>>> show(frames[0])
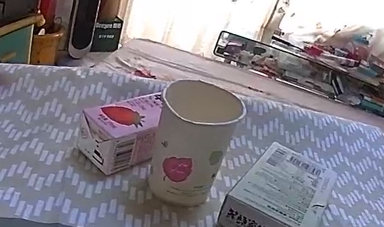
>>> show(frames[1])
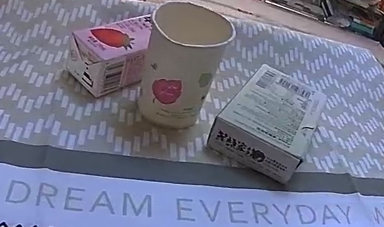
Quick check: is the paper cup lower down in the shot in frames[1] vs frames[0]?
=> no
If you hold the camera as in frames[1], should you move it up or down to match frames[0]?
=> up
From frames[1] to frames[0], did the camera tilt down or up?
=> up
